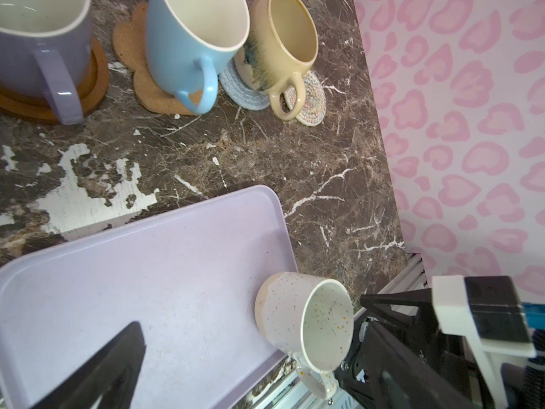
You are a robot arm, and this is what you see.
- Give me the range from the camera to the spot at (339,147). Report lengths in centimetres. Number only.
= 47.8
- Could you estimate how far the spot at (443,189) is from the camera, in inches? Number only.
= 23.8
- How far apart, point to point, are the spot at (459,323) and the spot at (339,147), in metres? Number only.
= 0.355
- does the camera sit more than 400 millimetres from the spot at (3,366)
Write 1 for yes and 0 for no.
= 0
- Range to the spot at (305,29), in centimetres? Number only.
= 30.7
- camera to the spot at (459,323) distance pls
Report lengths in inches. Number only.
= 6.9
